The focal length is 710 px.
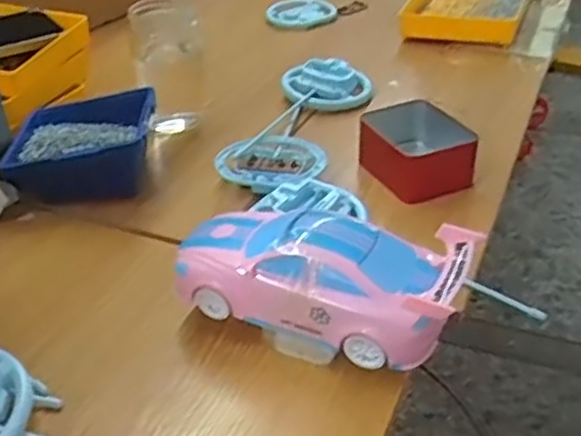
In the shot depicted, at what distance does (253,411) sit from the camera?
471 mm

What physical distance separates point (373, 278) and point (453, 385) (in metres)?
1.012

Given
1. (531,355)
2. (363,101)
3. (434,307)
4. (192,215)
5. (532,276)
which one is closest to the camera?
(434,307)

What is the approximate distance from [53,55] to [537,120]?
143.5cm

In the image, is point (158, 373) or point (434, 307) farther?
point (158, 373)

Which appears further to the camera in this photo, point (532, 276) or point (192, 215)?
point (532, 276)

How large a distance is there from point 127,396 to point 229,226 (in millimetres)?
141

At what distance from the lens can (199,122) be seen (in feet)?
2.635

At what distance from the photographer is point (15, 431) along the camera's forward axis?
0.434m

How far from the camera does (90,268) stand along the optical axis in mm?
601

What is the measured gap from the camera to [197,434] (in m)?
0.455

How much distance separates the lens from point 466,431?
131.3 cm

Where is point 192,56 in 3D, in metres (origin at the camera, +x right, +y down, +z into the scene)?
(-0.107, -0.176, 0.765)

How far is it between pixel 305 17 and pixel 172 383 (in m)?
0.653

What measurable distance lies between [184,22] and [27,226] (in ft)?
0.874

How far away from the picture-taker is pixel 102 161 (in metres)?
0.634

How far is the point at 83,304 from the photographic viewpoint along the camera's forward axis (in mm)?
578

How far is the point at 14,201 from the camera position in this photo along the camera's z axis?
0.672 m

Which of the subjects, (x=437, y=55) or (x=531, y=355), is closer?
(x=437, y=55)

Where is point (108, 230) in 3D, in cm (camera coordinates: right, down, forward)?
(-16.5, 1.1, 63.1)

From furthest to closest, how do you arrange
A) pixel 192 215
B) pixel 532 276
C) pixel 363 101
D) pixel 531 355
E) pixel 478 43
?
pixel 532 276 → pixel 531 355 → pixel 478 43 → pixel 363 101 → pixel 192 215

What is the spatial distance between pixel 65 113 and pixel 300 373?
0.397 metres

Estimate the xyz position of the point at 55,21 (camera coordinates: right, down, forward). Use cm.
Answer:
(-27.2, -22.8, 79.7)
